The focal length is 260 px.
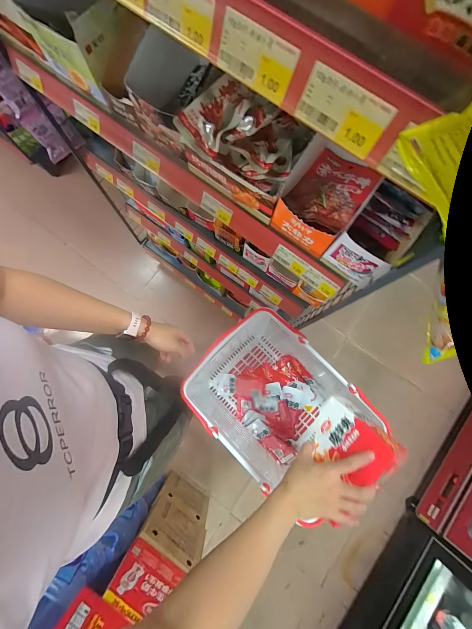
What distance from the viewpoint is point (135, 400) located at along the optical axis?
16.58 inches

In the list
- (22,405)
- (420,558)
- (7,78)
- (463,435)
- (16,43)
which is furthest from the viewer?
(463,435)

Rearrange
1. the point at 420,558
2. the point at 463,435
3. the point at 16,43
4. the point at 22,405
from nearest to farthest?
1. the point at 22,405
2. the point at 16,43
3. the point at 420,558
4. the point at 463,435

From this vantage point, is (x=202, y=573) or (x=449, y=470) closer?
(x=202, y=573)

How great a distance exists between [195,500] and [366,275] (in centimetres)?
118.4

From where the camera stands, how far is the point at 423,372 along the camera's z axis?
50.27 inches

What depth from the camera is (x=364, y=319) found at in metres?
1.356

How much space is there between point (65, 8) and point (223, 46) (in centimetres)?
37.1

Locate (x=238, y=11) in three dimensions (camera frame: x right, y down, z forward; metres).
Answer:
(0.002, -0.202, 0.171)

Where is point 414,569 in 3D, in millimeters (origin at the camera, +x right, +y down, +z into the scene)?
(759, 1089, 1092)

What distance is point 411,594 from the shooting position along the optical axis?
1.031 metres

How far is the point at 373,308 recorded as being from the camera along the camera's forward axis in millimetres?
1315

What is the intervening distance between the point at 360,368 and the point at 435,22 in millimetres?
1483

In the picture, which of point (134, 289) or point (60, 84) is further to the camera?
point (134, 289)

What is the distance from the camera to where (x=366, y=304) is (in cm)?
132.1

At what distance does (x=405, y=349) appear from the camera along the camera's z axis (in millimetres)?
1299

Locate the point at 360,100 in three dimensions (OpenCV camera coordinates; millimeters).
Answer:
(80, -138, 165)

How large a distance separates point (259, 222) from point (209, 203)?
0.095 m

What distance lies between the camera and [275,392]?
0.760 metres

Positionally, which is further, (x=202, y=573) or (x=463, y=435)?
(x=463, y=435)

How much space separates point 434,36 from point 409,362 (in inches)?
57.06

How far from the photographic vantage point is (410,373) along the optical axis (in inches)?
51.41

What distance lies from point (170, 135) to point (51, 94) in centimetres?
31.6
